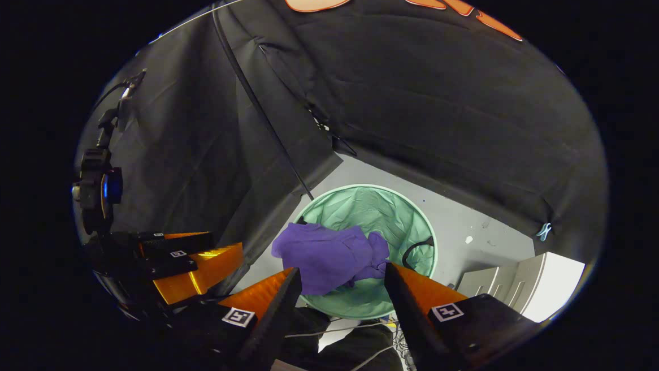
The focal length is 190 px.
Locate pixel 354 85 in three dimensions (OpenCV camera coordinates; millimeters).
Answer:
(101, -482, 654)

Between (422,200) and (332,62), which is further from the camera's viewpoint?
(422,200)

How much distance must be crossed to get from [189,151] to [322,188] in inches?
31.99

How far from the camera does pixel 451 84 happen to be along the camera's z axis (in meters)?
0.399

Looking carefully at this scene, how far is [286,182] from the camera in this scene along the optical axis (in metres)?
1.114

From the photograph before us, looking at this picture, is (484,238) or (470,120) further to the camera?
(484,238)

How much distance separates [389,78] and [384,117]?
0.226 metres

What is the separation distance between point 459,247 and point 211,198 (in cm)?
134.9

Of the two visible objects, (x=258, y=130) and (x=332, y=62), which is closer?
(x=332, y=62)

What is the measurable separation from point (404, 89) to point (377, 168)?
62.4cm

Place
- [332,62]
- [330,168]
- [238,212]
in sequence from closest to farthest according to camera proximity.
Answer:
[332,62] → [238,212] → [330,168]

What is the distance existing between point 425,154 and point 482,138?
1.022 feet

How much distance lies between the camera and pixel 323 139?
1127 mm

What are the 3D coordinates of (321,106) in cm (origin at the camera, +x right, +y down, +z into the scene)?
(-4.5, -48.8, 89.3)

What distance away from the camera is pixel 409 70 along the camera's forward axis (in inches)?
17.75

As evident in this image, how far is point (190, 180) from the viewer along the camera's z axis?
0.693 meters

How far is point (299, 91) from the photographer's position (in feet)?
2.776

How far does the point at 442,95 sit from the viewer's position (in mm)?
463

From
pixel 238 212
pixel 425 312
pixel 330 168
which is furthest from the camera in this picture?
pixel 330 168

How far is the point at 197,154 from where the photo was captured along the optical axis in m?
0.675

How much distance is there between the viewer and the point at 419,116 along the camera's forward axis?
61.2cm

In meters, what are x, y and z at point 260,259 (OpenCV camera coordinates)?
(-0.475, 0.566, 1.073)

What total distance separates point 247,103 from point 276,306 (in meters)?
0.932
